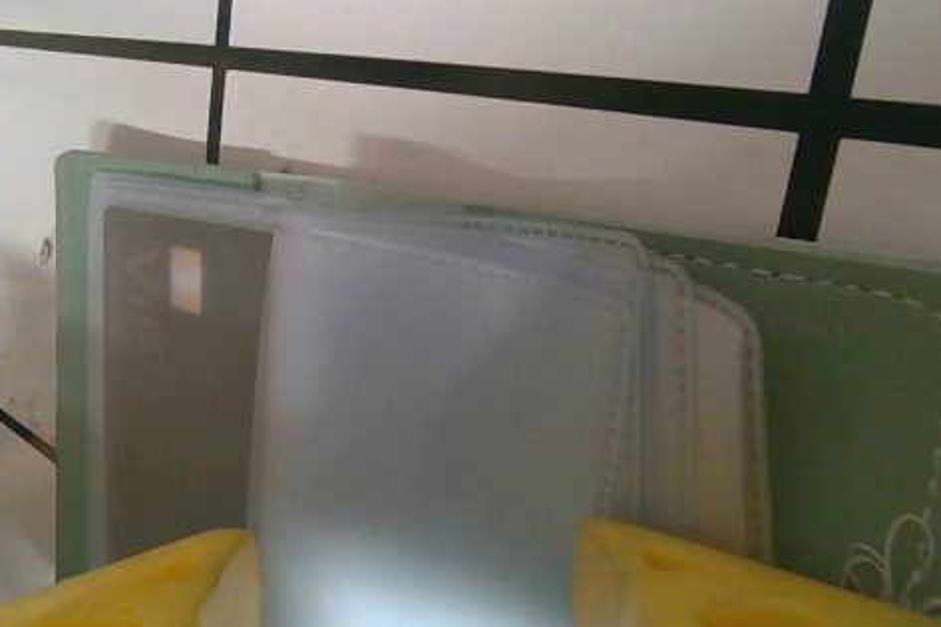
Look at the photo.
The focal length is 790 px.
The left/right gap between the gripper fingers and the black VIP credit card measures 4.2 cm to the left.
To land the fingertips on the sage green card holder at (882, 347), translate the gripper 4.6 cm to the right, 3.2 cm up and 0.2 cm back.
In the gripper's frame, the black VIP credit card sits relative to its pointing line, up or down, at 0.6 cm up.
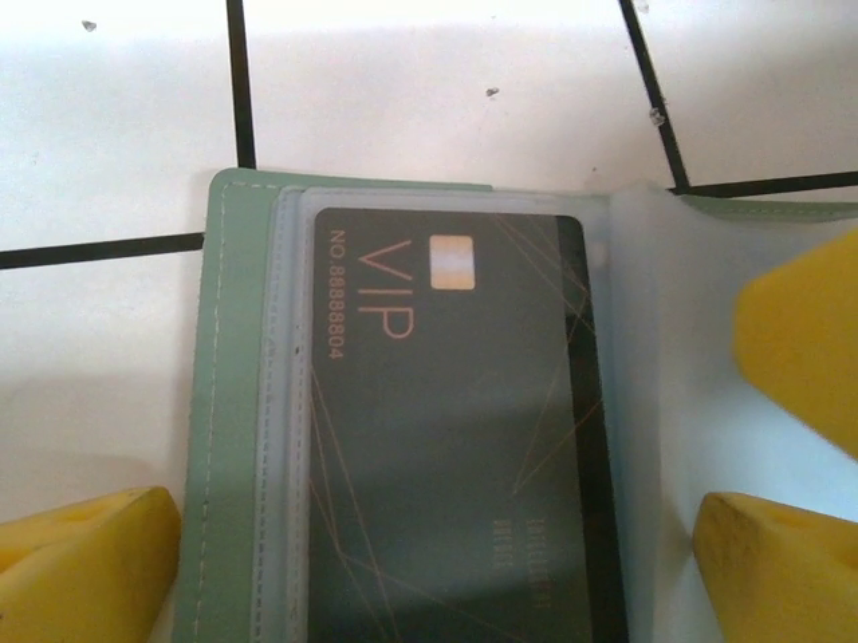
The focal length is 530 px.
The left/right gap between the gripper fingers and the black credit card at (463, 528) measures 0.5 cm to the right.
